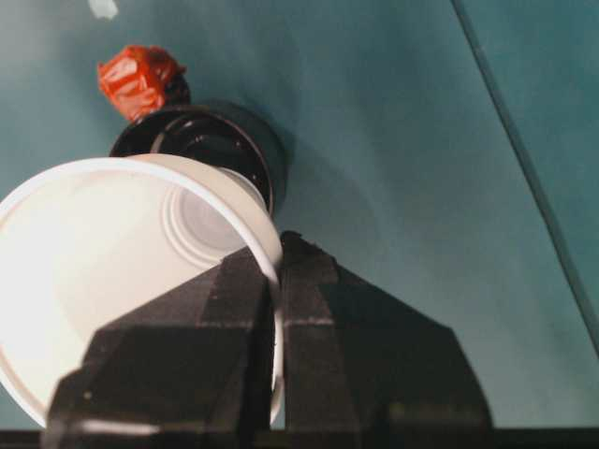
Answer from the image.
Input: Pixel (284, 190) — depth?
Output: Roughly 27.8 centimetres
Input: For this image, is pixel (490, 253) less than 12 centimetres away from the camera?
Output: No
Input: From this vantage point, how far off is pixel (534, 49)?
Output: Roughly 26.6 centimetres
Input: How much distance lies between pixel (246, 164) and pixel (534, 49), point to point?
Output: Roughly 14.2 centimetres
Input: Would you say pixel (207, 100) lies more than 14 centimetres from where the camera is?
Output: Yes
